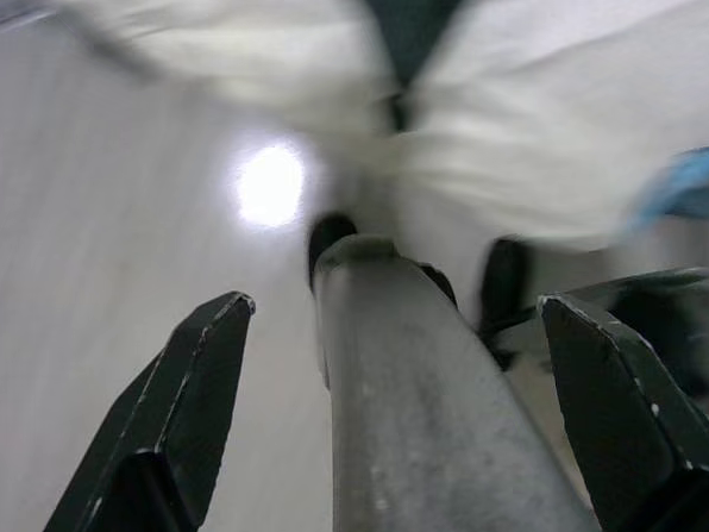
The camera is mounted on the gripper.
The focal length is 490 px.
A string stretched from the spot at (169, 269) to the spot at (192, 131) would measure 0.175 metres.
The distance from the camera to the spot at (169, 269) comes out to 0.613 metres.
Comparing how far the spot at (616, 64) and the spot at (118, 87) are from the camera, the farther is the spot at (118, 87).
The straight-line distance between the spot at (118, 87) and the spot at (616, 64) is 0.562 metres.
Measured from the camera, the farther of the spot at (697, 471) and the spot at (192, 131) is the spot at (192, 131).
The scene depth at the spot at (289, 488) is 0.678 metres.
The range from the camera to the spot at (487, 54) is 0.194 metres.
